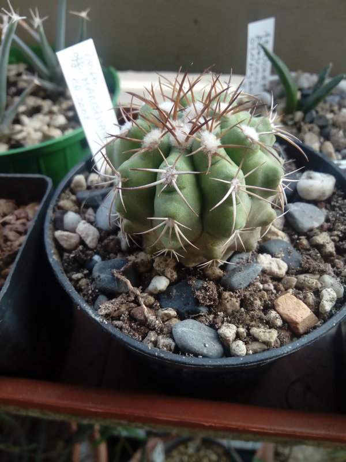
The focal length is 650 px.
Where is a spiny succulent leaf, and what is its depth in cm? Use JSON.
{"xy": [284, 79], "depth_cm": 30.4}
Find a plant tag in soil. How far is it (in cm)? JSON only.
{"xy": [89, 94], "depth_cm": 25.4}
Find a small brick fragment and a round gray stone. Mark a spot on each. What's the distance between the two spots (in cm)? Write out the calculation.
Small brick fragment: at (295, 313), depth ≈ 21.7 cm
Round gray stone: at (197, 339), depth ≈ 21.0 cm
Difference across the image ≈ 3.4 cm
Depth difference = 21.7 − 21.0 = 0.7 cm
Total distance = √(difference across the image² + depth difference²) = √(3.4² + 0.7²) = 3.5 cm
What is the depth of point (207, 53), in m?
0.370
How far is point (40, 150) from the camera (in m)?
0.285
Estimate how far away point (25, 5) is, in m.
0.353
